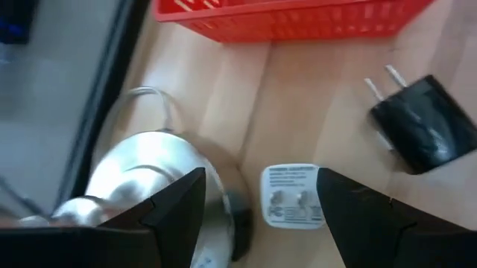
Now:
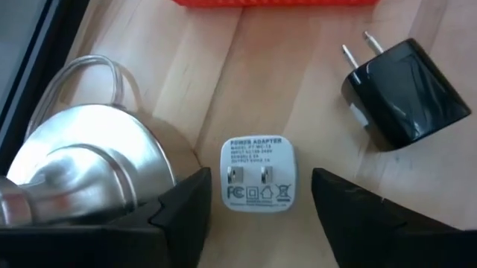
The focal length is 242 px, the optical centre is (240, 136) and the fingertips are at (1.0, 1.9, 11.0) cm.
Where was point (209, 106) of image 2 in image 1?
[247, 129]
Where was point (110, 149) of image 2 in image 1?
[168, 168]
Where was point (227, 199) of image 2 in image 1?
[268, 217]
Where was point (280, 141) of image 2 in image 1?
[312, 168]
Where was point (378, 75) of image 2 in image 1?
[399, 109]
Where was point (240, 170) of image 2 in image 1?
[278, 193]
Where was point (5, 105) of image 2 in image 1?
[79, 134]
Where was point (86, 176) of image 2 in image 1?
[151, 192]
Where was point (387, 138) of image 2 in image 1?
[408, 163]
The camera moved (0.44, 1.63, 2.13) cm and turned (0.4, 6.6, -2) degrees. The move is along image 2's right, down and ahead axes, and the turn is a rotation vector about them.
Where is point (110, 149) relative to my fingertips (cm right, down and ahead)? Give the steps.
Match in image 1: (168, 168)
Lens distortion: small
Corrected for the turn = (168, 168) rotated by (-0.4, -6.6, 2) degrees = (135, 168)
Disparity in x = 135 − 110 = 25 px
Pixels from centre = 135 − 240 = -105 px
Depth = (focal length × move right − pixels from centre × move ahead) / disparity = (242 × 0.44 − (-105) × 2.13) / 25 = (106.48 − (-223.65)) / 25 = 330.13 / 25 = 13.2 cm
Right of the camera = (x − centre x) × depth / focal length = (110 − 240) × 13.2 / 242 = -7.1 cm
Down from the camera = (y − centre y) × depth / focal length = (149 − 136) × 13.2 / 242 = 0.7 cm
Offset = (right, down, depth) − fingertips = (-7.1, 0.7, 13.2) − (1.0, 1.9, 11.0) = (-8.1, -1.2, 2.2) cm
Between the fingers? no
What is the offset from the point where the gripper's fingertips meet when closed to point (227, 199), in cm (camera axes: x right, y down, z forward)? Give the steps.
Match in image 1: (268, 217)
Lens distortion: small
Corrected for the turn = (268, 217) rotated by (-0.4, -6.6, 2) degrees = (237, 219)
Disparity in y = 219 − 199 = 20 px
Pixels from centre = 219 − 136 = 83 px
Depth = (focal length × move down − pixels from centre × move ahead) / disparity = (242 × 1.63 − 83 × 2.13) / 20 = (394.46 − 176.79) / 20 = 217.67 / 20 = 10.9 cm
Right of the camera = (x − centre x) × depth / focal length = (227 − 240) × 10.9 / 242 = -0.6 cm
Down from the camera = (y − centre y) × depth / focal length = (199 − 136) × 10.9 / 242 = 2.8 cm
Offset = (right, down, depth) − fingertips = (-0.6, 2.8, 10.9) − (1.0, 1.9, 11.0) = (-1.6, 0.9, -0.1) cm
Between the fingers? yes
